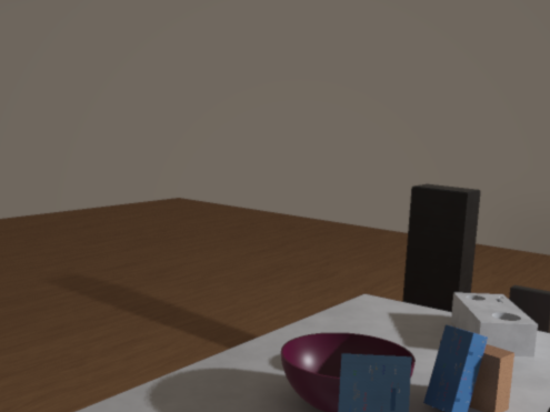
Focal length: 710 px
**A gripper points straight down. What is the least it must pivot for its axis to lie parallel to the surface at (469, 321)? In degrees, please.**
1

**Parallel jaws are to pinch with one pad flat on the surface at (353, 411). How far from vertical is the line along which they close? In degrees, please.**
80

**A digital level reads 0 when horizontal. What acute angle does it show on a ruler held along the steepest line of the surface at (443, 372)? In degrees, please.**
71

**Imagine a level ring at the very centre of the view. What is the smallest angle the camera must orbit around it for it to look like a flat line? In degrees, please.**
8

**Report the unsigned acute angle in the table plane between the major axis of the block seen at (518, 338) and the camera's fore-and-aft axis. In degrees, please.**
0

